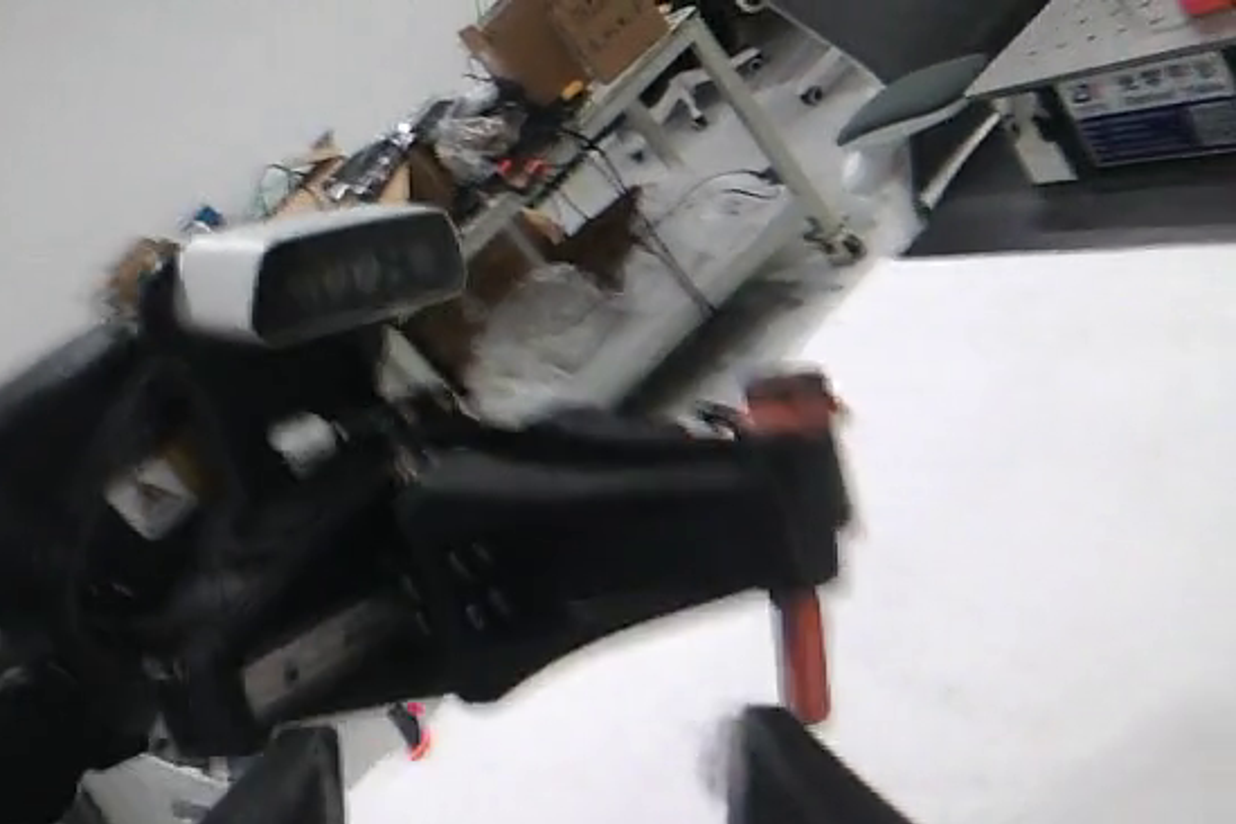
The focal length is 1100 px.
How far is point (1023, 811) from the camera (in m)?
0.452
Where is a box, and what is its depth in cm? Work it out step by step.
Position in the image: (608, 34)
Edges: (566, 41), (658, 41)
Size in the image = 658 - 566 = 92 px
Actual size ~ 18.3 cm
Depth = focal length * actual size / size in the image = 1100 * 18.3 / 92 = 218.8 cm
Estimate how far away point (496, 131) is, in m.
2.262
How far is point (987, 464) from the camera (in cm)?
63.7
